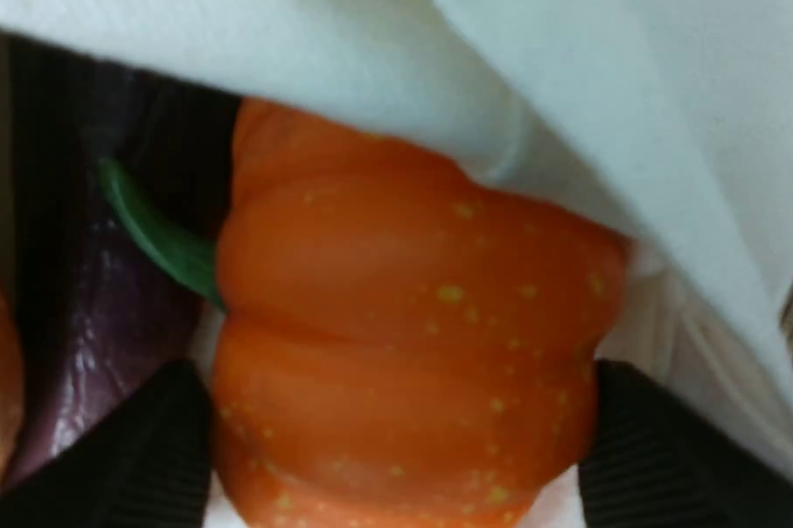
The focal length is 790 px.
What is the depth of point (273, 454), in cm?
9.1
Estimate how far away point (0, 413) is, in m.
0.106
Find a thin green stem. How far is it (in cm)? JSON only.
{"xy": [155, 234], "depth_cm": 12.0}
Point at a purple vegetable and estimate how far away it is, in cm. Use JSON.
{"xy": [90, 318], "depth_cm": 12.5}
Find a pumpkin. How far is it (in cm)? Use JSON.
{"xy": [421, 293], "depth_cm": 8.6}
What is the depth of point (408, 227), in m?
0.086
